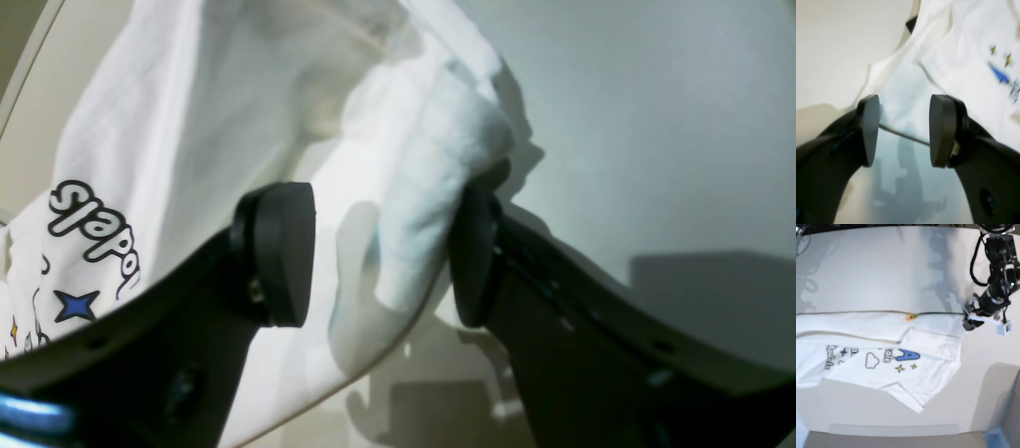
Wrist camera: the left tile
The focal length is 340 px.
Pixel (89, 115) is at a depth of 25.3cm.
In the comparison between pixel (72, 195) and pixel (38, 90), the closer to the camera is pixel (72, 195).
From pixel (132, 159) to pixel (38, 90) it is 22.8cm.
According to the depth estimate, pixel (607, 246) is 10.6cm from the camera.
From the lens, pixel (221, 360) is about 7.5cm away.
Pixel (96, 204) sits 25.5cm from the camera.
